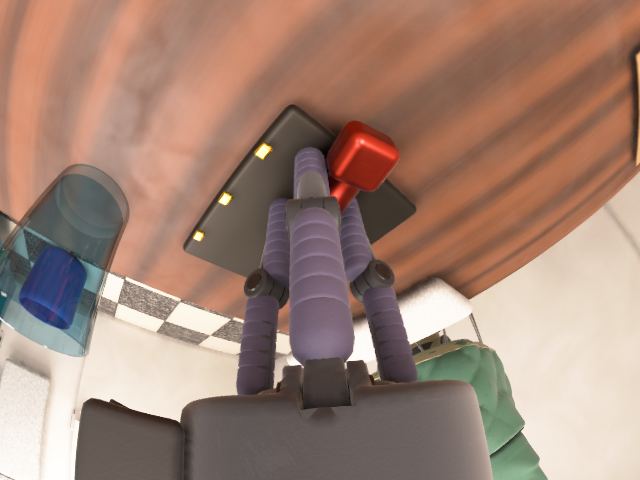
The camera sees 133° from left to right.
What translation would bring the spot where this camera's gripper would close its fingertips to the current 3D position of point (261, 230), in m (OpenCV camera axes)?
(-0.031, 0.011, 0.027)

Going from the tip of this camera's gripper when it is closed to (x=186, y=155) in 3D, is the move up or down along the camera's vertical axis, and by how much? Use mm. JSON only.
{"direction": "up", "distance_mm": 26}

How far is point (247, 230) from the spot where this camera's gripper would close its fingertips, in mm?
48

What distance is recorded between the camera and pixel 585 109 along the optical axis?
109 mm

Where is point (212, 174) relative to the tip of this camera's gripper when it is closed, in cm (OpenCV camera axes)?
(-5.4, -1.8, 0.4)

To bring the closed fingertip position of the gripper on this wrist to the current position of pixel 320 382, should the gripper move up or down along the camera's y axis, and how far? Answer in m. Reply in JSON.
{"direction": "down", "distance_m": 0.042}

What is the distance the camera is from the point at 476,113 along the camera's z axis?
0.119 m

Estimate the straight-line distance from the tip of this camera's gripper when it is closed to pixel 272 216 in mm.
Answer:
21

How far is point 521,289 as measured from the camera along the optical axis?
120.8cm

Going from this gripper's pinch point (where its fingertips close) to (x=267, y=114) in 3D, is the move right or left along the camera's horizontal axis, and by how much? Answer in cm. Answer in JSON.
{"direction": "left", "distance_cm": 2.1}

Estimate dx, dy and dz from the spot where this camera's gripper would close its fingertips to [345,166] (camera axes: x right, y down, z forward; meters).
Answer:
(0.013, -0.011, -0.030)

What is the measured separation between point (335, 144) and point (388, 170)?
2.4cm

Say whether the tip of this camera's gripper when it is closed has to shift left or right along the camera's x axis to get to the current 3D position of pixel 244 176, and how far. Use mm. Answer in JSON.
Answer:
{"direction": "left", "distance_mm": 34}

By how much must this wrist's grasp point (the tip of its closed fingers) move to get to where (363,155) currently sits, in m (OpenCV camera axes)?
(0.019, -0.015, -0.033)

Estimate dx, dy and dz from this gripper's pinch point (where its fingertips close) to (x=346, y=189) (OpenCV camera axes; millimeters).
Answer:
(14, -4, -19)

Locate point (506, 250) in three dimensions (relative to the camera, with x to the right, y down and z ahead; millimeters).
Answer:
(174, 10, 217)

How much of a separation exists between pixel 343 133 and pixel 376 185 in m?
0.025

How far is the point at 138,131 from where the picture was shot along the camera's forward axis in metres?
0.109

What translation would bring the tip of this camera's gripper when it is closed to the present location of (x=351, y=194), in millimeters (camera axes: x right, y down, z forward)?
(17, -3, -17)

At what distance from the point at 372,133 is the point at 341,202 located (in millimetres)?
33
